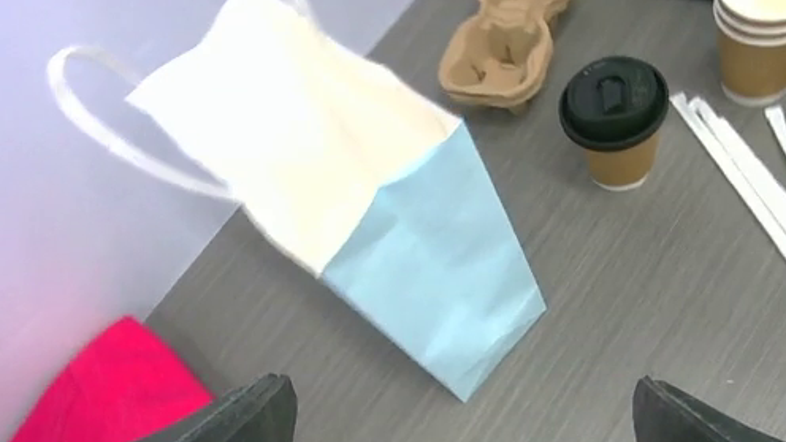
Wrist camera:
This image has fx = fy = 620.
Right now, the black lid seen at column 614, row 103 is 406 mm from the gripper tips.
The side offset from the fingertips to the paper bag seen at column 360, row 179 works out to 55 mm left.
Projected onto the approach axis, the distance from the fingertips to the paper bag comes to 174 mm.
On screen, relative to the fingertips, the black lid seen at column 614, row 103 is higher.
